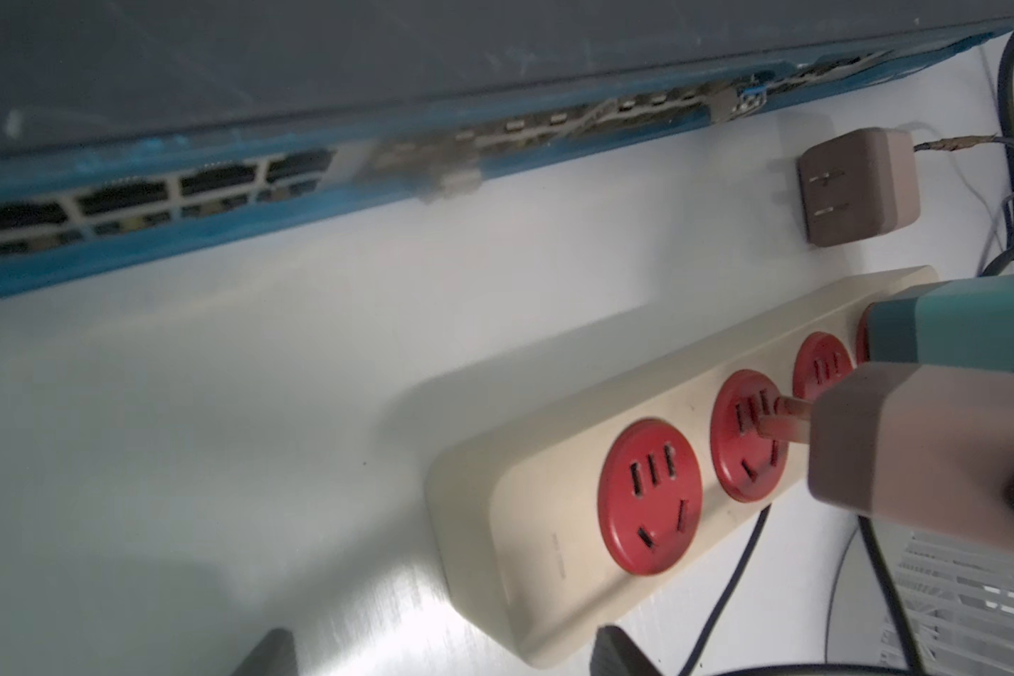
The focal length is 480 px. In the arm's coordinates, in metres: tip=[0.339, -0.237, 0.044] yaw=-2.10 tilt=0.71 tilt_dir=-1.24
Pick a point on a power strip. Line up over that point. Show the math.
Power strip: pixel (537, 534)
Where the gripper would land: (388, 596)
Error right in the picture: about 0.023 m
Error up in the picture: about 0.018 m
Picture right, in the arm's axes = (cos(yaw), sin(yaw)) = (cos(-2.10), sin(-2.10)) = (-0.505, -0.863)
Picture up, in the arm's axes = (-sin(yaw), cos(yaw)) = (0.863, -0.505)
Move = error right * picture right + error up * picture up = 0.023 * (-0.505, -0.863) + 0.018 * (0.863, -0.505) = (0.004, -0.029) m
New position = tip + move = (0.339, -0.237) + (0.004, -0.029) = (0.343, -0.266) m
Length of the move = sqrt(0.004^2 + (-0.029)^2) = 0.029 m
Lined up before the move (within 0.02 m)? 0.029 >= 0.02, so no
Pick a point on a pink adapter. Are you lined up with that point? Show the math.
Pink adapter: pixel (914, 445)
Where the gripper would land: (388, 596)
Error right in the picture: about 0.086 m
Error up in the picture: about 0.037 m
Picture right, in the arm's axes = (cos(yaw), sin(yaw)) = (cos(-2.10), sin(-2.10)) = (-0.505, -0.863)
Picture up, in the arm's axes = (-sin(yaw), cos(yaw)) = (0.863, -0.505)
Move = error right * picture right + error up * picture up = 0.086 * (-0.505, -0.863) + 0.037 * (0.863, -0.505) = (-0.011, -0.093) m
New position = tip + move = (0.339, -0.237) + (-0.011, -0.093) = (0.328, -0.330) m
Length of the move = sqrt((-0.011)^2 + (-0.093)^2) = 0.094 m
Lined up (within 0.02 m)? 0.094 >= 0.02, so no
